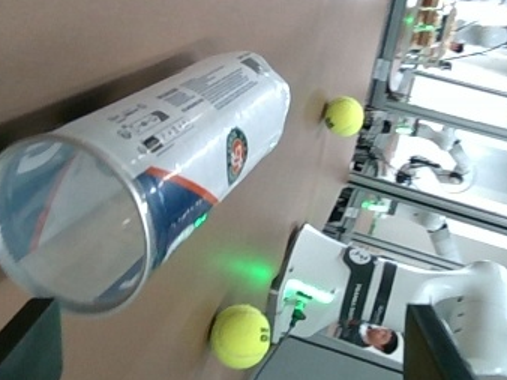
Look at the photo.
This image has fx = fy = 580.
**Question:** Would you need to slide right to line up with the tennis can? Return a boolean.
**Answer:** false

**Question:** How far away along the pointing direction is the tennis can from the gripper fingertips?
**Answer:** 60 mm

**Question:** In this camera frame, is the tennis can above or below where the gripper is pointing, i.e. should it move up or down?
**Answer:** up

